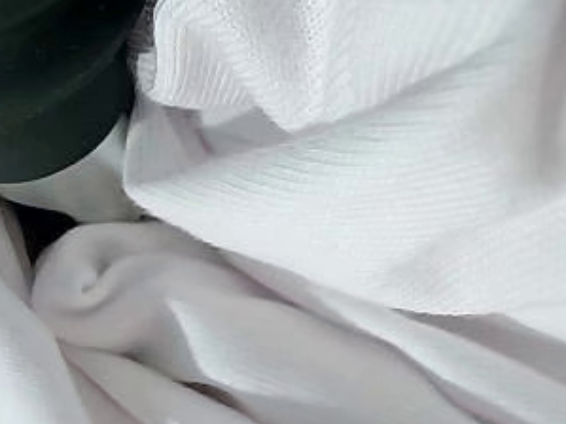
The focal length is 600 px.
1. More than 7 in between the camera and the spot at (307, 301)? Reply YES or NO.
NO
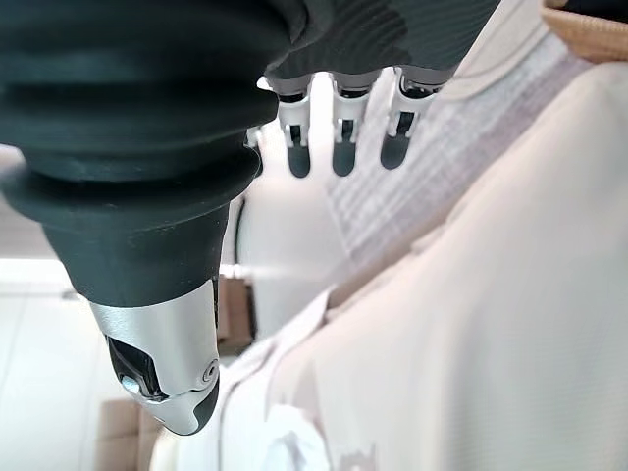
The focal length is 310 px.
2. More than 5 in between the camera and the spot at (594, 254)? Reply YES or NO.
YES
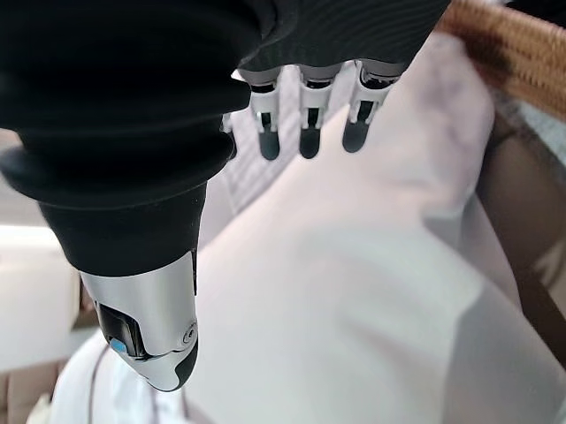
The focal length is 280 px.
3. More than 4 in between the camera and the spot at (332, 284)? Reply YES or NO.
YES
